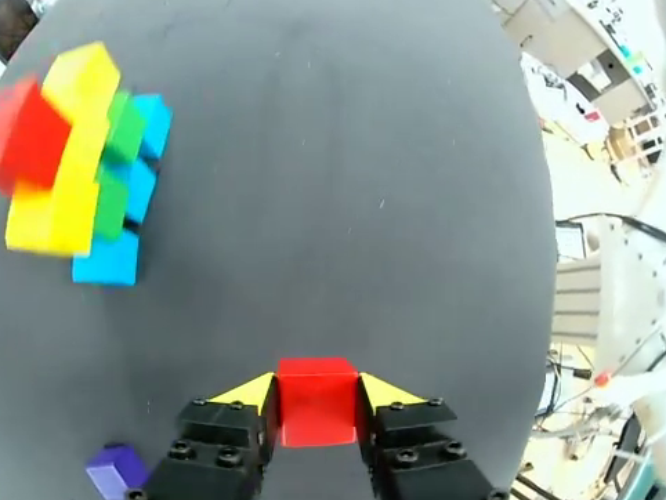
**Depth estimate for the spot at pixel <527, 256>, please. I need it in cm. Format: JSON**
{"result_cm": 20.7}

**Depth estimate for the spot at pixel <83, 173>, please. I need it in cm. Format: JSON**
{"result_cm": 8.3}

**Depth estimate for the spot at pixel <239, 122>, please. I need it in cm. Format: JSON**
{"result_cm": 17.4}

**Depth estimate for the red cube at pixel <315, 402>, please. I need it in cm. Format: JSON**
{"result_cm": 9.8}

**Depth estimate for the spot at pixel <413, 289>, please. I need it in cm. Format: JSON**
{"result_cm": 18.0}

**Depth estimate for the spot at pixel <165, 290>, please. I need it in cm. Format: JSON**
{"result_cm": 14.9}

